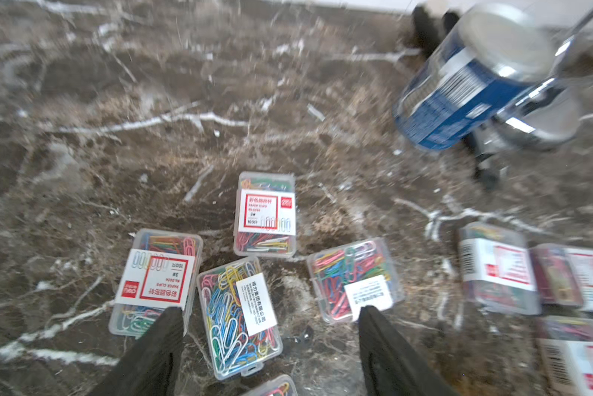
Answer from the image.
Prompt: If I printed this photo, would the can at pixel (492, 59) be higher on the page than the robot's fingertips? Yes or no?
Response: Yes.

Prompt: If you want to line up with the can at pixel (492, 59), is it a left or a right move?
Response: The answer is right.

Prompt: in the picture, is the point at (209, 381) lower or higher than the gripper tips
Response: The point at (209, 381) is lower in the picture.

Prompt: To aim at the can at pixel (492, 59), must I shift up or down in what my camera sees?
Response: Shift up.

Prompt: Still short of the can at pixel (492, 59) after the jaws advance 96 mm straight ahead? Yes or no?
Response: Yes

